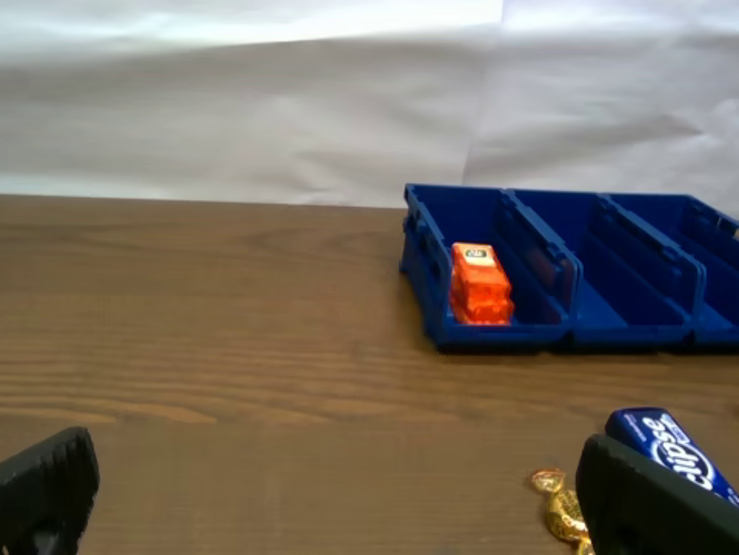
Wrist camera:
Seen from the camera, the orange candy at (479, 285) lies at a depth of 41.5 centimeters.
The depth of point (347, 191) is 62.0 centimeters.
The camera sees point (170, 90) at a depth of 52.9 centimeters.
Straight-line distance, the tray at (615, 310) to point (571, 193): 12.0 centimeters.
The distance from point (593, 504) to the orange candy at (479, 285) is 33.0 centimeters.
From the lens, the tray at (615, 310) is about 47.7 centimeters away.
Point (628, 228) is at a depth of 46.7 centimeters.
